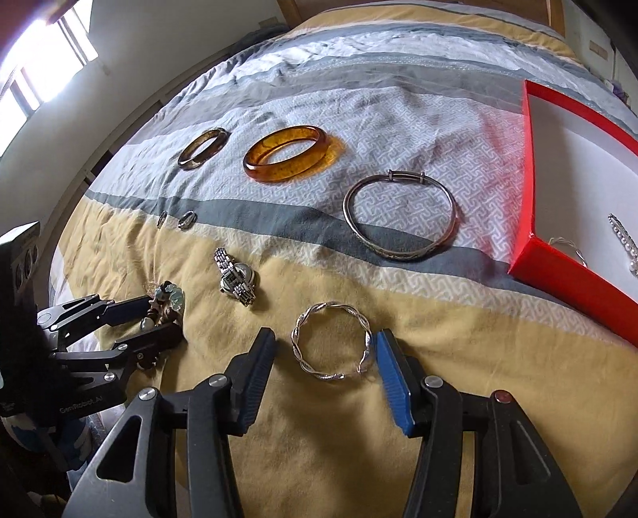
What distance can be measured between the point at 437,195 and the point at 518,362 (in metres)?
0.11

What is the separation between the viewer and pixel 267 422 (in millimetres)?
97

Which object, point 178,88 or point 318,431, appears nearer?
point 318,431

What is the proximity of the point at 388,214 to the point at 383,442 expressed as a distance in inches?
4.78

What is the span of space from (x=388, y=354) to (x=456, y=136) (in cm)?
17.2

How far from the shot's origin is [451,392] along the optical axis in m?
0.07

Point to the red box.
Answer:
(530, 179)

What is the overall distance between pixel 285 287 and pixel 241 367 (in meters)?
0.06

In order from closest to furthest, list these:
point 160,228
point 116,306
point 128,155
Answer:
point 116,306, point 160,228, point 128,155

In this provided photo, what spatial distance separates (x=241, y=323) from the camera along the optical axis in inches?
5.07

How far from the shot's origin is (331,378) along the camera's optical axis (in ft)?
0.35

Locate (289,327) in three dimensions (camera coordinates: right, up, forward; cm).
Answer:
(-1.8, -2.8, 12.1)

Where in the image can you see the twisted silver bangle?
[333, 345]

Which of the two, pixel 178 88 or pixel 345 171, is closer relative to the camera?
pixel 345 171

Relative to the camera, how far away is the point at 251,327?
0.13m

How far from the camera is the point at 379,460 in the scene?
8.0 cm

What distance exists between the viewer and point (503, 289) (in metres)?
0.10

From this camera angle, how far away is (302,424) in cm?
9.5

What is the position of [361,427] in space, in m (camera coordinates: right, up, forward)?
(0.016, -0.068, 0.091)
